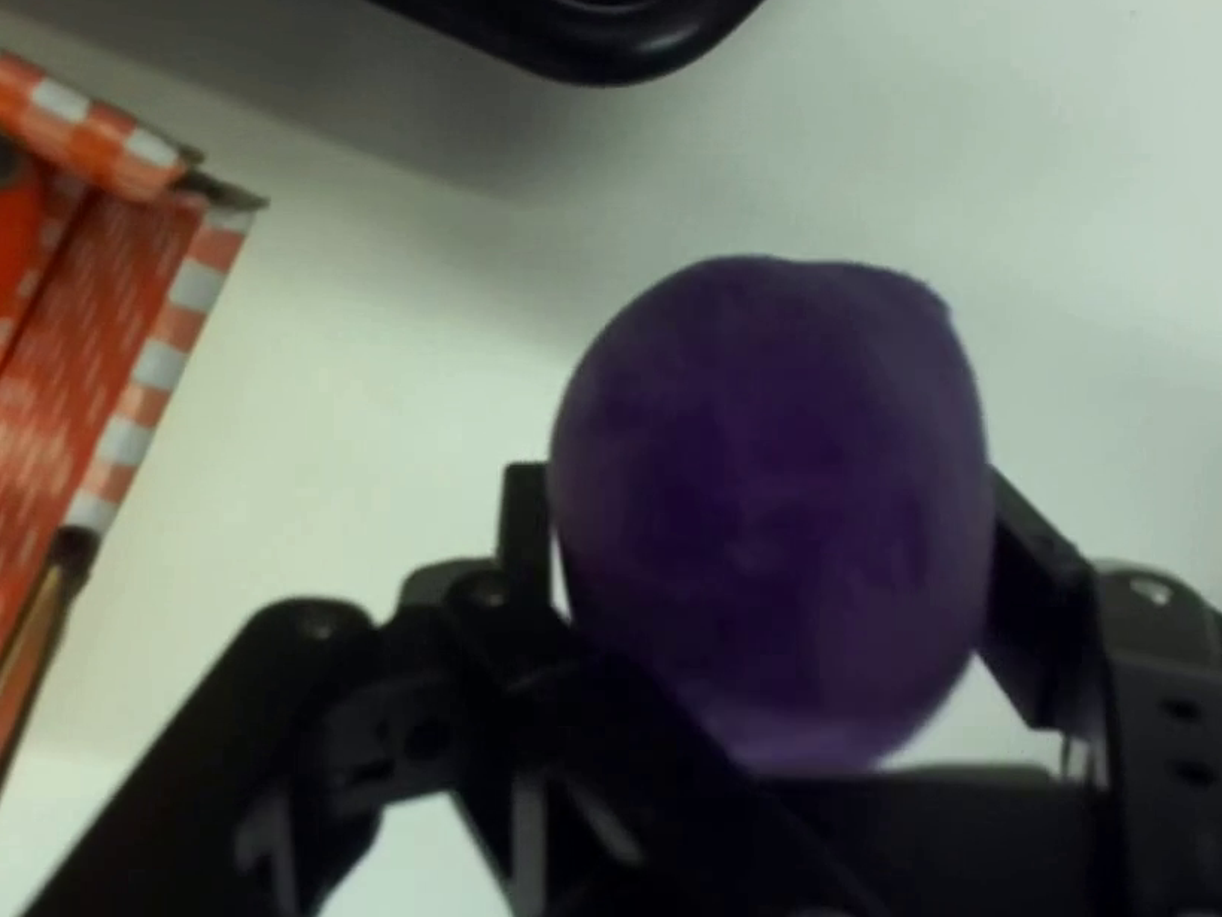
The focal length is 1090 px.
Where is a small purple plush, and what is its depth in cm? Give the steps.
Position in the image: (772, 366)
Opposite edges: (553, 516), (991, 516)
Span in pixels = 991 - 553 = 438 px
True span ≈ 5.2 cm
Distance = focal length · true span / span in pixels = 1090 · 5.2 / 438 = 12.9 cm
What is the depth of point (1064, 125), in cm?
23.4
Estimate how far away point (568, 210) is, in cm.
22.2
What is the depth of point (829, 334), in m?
0.127
